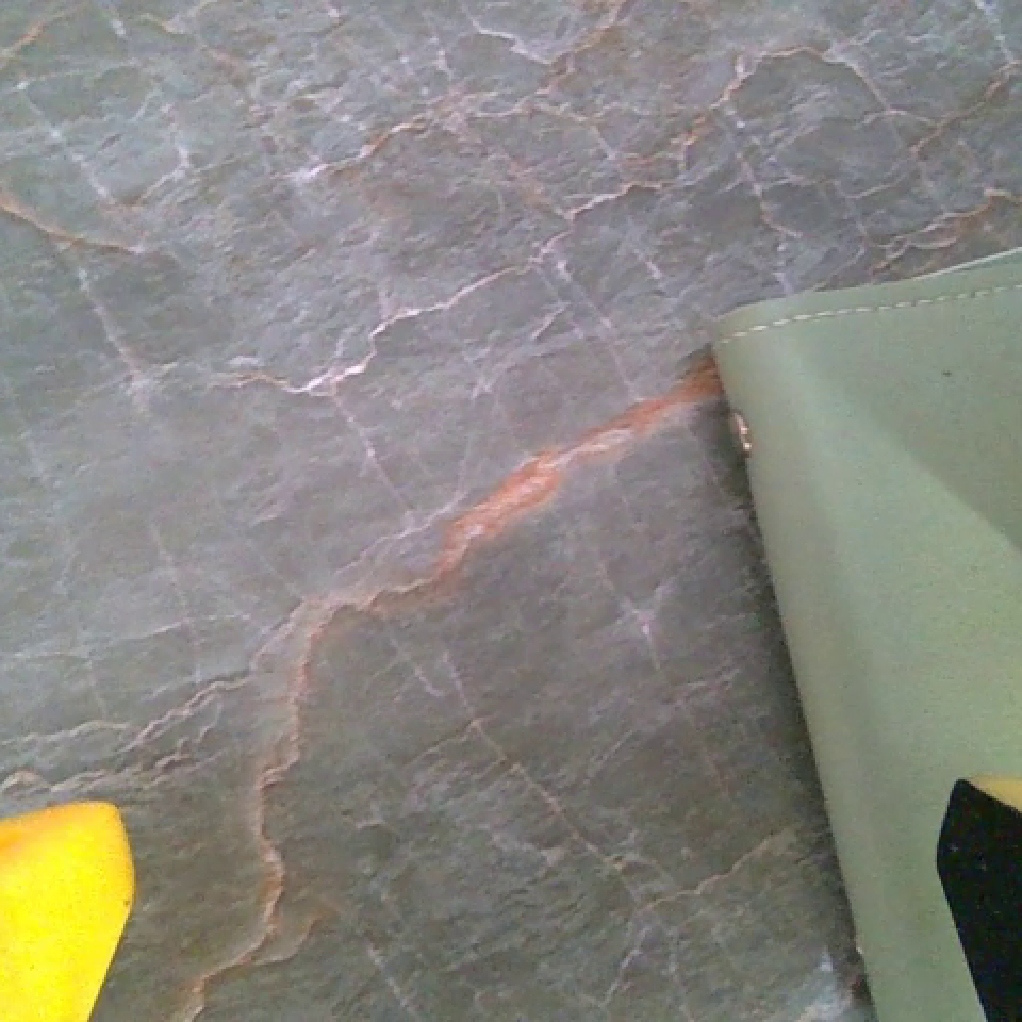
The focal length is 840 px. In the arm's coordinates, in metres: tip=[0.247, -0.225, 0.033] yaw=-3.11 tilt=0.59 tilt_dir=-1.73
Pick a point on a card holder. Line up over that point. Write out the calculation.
Card holder: pixel (916, 535)
Spot straight below the gripper: (513, 781)
Error right in the image ≈ 0.052 m
Error up in the image ≈ 0.032 m
Image right, in the arm's axes = (cos(yaw), sin(yaw)) = (cos(-3.11), sin(-3.11)) = (-1.000, -0.032)
Image up, in the arm's axes = (-sin(yaw), cos(yaw)) = (0.032, -1.000)
Move = error right · image right + error up · image up = 0.052 · (-1.000, -0.032) + 0.032 · (0.032, -1.000) = (-0.051, -0.034) m
New position = tip + move = (0.247, -0.225) + (-0.051, -0.034) = (0.196, -0.259) m
Distance to move = √((-0.051)² + (-0.034)²) = 0.061 m
Already lined up (within 0.02 m)? 0.061 ≥ 0.02, so no
